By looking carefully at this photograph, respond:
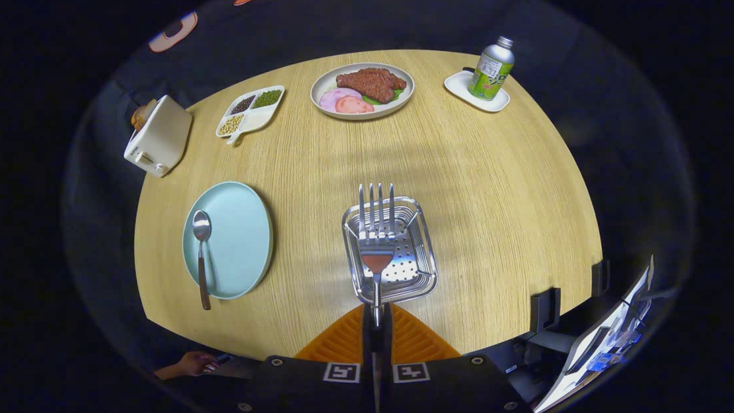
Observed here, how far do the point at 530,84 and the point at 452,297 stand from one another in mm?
971

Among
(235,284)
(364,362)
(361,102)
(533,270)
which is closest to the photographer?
(364,362)

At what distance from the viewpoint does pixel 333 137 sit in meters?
0.35

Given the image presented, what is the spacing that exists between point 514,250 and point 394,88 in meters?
0.39

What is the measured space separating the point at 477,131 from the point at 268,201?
39.0 centimetres

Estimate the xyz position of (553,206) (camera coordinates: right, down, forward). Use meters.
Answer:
(0.325, -0.007, 0.275)

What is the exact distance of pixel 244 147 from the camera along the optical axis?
378 millimetres

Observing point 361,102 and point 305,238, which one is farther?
point 361,102

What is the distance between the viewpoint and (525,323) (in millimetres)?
217

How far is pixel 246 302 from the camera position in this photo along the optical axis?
281 mm

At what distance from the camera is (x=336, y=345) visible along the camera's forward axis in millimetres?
84

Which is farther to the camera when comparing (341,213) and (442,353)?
(341,213)

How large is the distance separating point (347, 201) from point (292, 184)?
99mm

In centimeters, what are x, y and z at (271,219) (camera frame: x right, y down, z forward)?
(-15.1, 2.1, 31.9)

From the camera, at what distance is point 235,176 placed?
0.36 metres

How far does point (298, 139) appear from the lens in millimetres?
362

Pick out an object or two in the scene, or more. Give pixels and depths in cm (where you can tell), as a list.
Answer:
- wire cutlery holder (390, 249)
- pale blue plate (237, 236): 30.7 cm
- round wooden table (478, 190): 29.6 cm
- spoon (201, 249): 29.4 cm

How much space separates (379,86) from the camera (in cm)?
35.3
